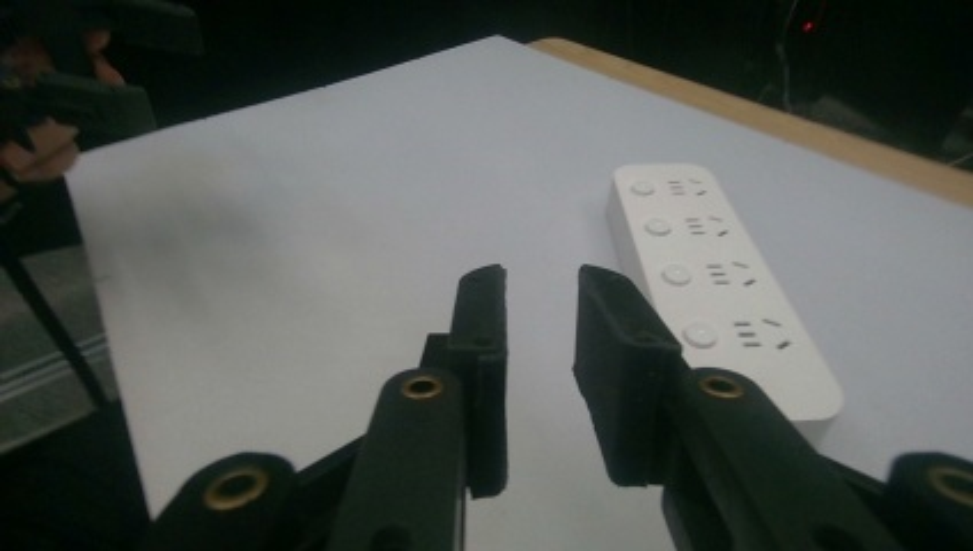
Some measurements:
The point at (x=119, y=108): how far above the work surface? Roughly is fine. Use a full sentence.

The point at (x=119, y=108) is 12 centimetres above the work surface.

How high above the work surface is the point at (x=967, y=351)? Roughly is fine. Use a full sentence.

Relative to the work surface, the height of the point at (x=967, y=351) is 0 centimetres.

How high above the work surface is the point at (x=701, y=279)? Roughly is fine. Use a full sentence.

Relative to the work surface, the height of the point at (x=701, y=279) is 3 centimetres.

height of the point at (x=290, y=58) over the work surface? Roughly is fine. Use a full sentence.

Measured up from the work surface, the point at (x=290, y=58) is at 2 centimetres.

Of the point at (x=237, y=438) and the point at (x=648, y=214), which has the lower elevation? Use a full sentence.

The one that's lower is the point at (x=237, y=438).

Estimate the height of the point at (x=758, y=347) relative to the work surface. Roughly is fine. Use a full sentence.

Relative to the work surface, the height of the point at (x=758, y=347) is 3 centimetres.

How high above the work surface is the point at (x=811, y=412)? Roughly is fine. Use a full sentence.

Measured up from the work surface, the point at (x=811, y=412) is at 3 centimetres.

